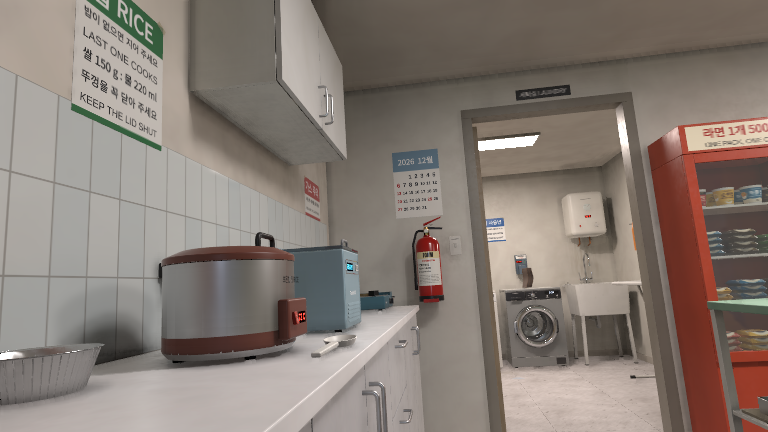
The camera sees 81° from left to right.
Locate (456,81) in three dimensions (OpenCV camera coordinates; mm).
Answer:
(481, -892, 2994)

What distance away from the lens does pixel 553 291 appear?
499.0 cm

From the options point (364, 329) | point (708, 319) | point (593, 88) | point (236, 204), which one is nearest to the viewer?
point (364, 329)

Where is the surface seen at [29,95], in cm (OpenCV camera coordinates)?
(-65.5, -22.3, 83.3)

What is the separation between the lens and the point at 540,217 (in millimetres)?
5714

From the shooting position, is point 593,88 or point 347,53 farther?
point 593,88

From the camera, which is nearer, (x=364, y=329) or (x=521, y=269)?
(x=364, y=329)

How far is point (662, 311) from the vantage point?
2.62 metres

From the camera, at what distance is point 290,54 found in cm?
144.6

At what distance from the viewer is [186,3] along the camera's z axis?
1.42 metres

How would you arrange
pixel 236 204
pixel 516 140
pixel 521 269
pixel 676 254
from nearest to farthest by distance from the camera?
pixel 236 204 → pixel 676 254 → pixel 516 140 → pixel 521 269

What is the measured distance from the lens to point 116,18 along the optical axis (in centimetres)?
108.5

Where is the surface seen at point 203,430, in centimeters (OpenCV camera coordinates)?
(-16.9, 20.1, 42.3)

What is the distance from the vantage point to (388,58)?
2.68 meters

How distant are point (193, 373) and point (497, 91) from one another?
2665 millimetres

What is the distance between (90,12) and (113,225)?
0.47 metres

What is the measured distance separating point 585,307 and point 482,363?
2.74 m

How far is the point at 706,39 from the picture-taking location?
2693 mm

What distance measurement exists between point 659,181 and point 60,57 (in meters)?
2.86

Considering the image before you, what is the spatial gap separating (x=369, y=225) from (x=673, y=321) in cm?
187.8

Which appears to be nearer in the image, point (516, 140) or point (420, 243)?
point (420, 243)

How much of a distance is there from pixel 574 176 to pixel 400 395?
4887 millimetres

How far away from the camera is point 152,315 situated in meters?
1.13
